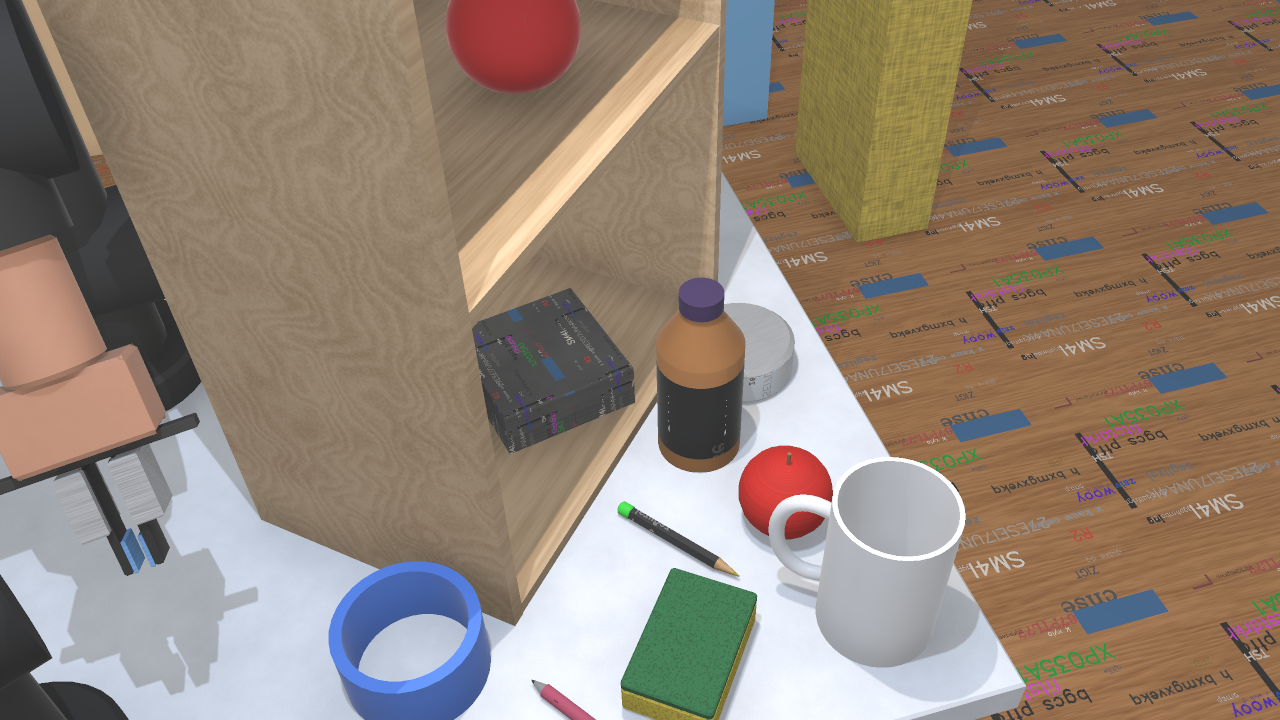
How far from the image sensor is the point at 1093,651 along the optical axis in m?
1.42

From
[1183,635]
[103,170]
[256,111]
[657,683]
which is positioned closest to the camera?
[256,111]

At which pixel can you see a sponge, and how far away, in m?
[689, 649], 0.662 m

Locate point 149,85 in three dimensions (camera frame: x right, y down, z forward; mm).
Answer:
(-228, -128, 511)

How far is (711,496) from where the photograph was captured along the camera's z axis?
0.78m

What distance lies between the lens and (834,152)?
80.50 inches

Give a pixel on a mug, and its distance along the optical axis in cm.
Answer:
(867, 582), 62.8 cm

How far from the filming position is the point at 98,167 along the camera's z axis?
2.28 metres

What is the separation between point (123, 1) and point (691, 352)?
15.30 inches

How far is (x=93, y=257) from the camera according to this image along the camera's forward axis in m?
0.77

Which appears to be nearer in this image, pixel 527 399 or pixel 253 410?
pixel 253 410

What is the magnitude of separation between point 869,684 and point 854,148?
1.42 meters

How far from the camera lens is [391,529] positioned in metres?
0.70

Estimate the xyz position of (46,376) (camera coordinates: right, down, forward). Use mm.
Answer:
(-288, 8, 533)

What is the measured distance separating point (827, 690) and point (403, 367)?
0.33 metres

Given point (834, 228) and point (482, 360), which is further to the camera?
point (834, 228)

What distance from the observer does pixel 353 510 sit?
0.70 m

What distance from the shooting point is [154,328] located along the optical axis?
846mm

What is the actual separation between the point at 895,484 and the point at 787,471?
0.258ft
